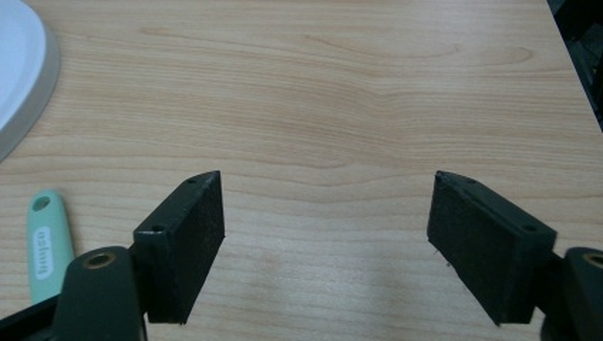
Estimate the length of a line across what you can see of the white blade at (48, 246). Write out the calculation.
Actual size ≈ 1.8 cm
Edge pixels: (27, 246), (71, 246)
Size in pixels = 71 - 27 = 44 px
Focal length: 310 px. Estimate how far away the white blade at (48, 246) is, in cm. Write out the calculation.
Depth = focal length × actual size / size in pixels = 310 × 1.8 / 44 = 12.7 cm
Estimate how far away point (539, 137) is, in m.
0.158
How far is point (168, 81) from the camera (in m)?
0.189
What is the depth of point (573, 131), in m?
0.159
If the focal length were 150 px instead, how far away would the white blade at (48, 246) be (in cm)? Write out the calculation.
Depth = focal length × actual size / size in pixels = 150 × 1.8 / 44 = 6.1 cm
